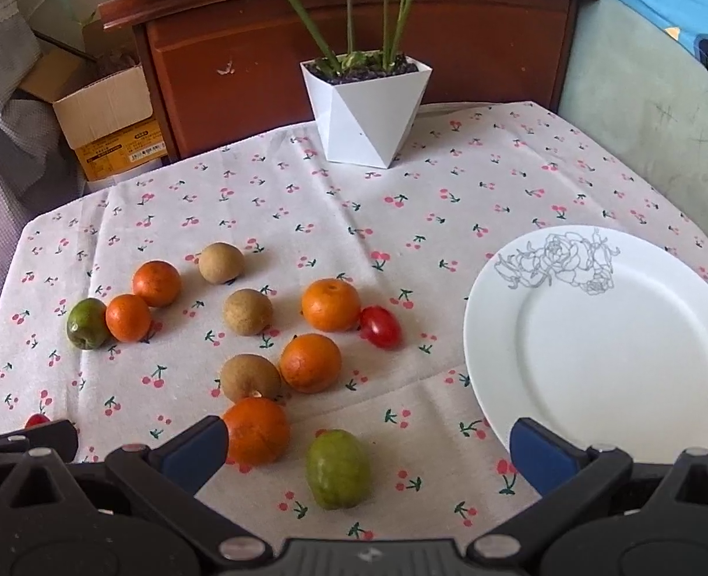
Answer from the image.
Operator: Depth-wise, the cherry-print cloth seen at column 433, row 206 or the white plate seen at column 613, row 358: which comes first?
Robot: The white plate.
Operator: How far back from the lens is the planter seen at column 362, row 113?
Robot: 31.7 centimetres.
Operator: How much farther from the viewer is pixel column 306, row 19 than pixel column 387, row 522?
Robot: 12.4 centimetres.
Operator: Could you tell me how far apart the cherry-print cloth seen at column 433, row 206 and pixel column 333, row 513 really are?
Robot: 22.9 centimetres.
Operator: please estimate depth for pixel column 690, row 139
Robot: 30.7 centimetres.
